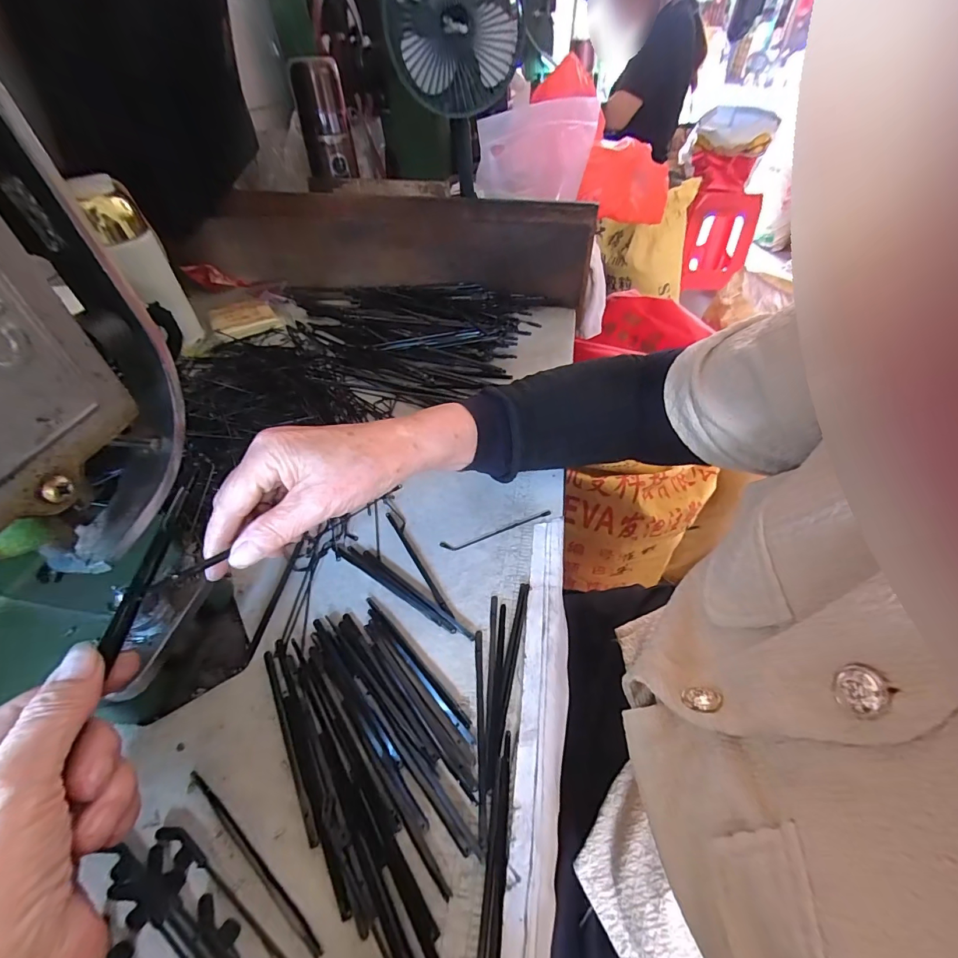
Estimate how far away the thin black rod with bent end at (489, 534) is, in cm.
31.7
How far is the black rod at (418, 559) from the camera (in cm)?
30.0
